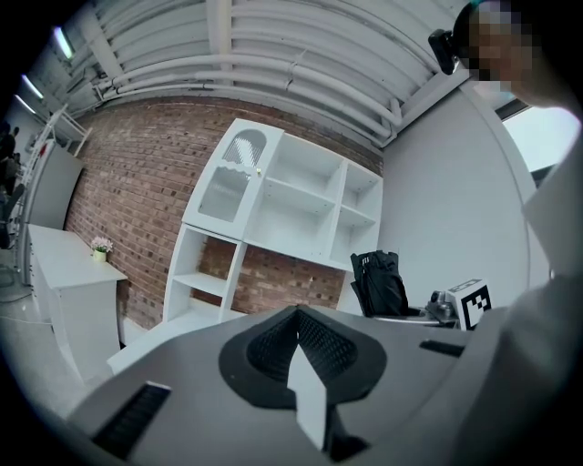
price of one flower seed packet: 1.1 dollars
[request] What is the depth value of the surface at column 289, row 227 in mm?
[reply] 860 millimetres.
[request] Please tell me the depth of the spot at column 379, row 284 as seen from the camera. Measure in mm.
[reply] 181 millimetres.
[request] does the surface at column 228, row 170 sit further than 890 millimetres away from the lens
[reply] Nope.
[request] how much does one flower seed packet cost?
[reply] 1.1 dollars
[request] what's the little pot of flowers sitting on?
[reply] on top of a white cabinet
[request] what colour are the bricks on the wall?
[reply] the bricks are a reddish brown.
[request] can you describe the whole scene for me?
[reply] it's a wide fisheye view of a room with a brick wall, white shelving units and pipes along the ceiling. a dark gripper is in the foreground, with a black bag-like item and a white cube with a black square pattern off to the right. part of a person with a blurred face shows at the right edge.
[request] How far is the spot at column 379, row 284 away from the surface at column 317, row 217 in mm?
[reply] 747 millimetres.
